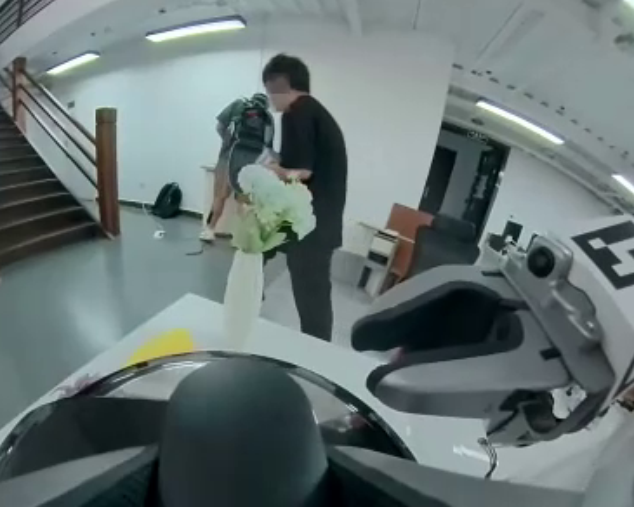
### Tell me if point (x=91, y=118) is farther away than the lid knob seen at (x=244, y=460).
yep

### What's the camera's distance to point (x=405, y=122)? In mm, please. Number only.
2809

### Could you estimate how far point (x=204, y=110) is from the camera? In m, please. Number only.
3.030

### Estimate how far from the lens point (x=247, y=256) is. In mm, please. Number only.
455

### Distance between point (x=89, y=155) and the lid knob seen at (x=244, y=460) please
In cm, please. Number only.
321.8

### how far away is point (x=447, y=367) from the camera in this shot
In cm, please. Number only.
12.0

